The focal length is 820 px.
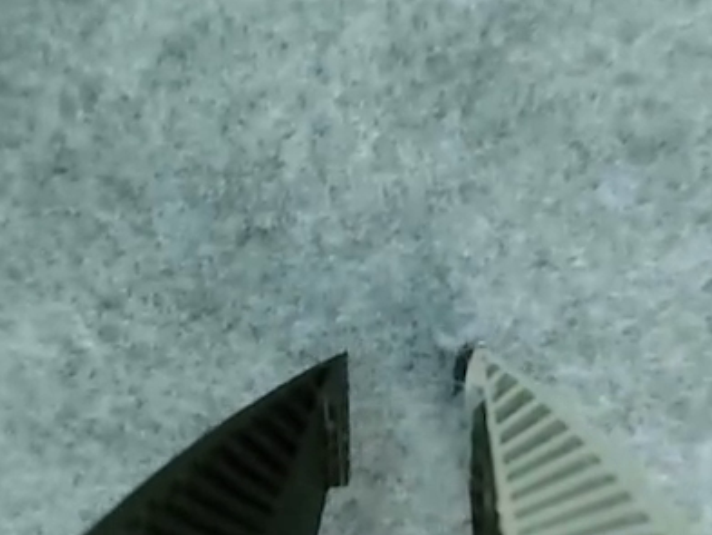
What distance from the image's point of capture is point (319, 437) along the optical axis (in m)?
0.12

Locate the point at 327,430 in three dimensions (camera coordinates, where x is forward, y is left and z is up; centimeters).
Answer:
(11.8, 0.4, -2.3)

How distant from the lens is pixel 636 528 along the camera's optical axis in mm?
87

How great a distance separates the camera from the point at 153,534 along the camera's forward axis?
0.09 metres

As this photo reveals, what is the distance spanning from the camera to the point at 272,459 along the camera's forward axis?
0.10 m

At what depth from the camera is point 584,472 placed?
0.10 metres

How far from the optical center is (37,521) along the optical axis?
6.16 inches

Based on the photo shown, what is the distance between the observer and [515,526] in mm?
89

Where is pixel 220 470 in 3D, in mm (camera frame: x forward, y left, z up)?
(101, 17, -25)

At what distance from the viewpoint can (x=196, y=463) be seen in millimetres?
101

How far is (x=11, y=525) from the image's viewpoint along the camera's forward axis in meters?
0.16
